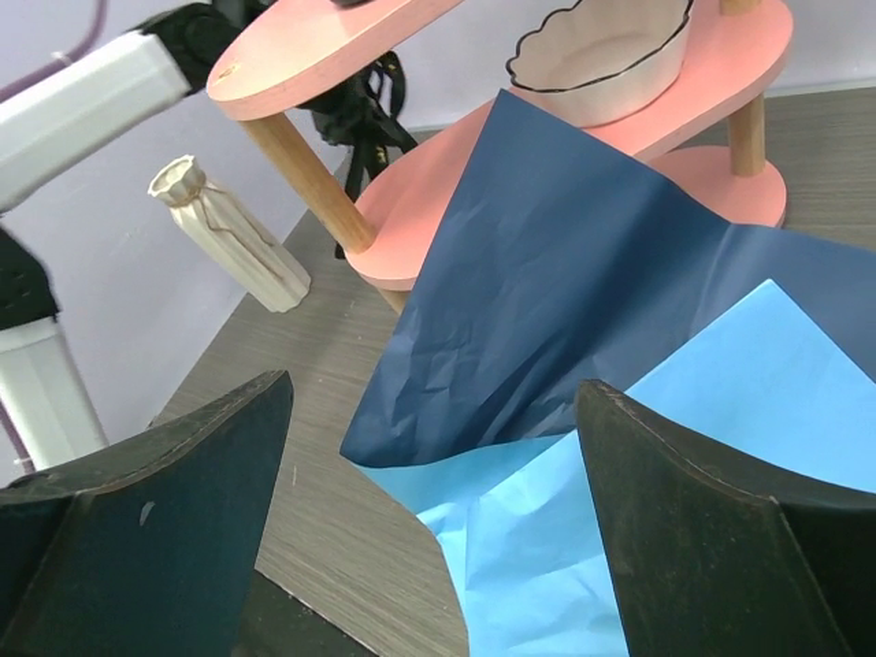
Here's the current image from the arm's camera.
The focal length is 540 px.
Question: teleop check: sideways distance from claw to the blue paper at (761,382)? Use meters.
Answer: 0.145 m to the right

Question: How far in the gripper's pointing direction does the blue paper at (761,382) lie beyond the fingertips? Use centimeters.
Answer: 5.1 cm

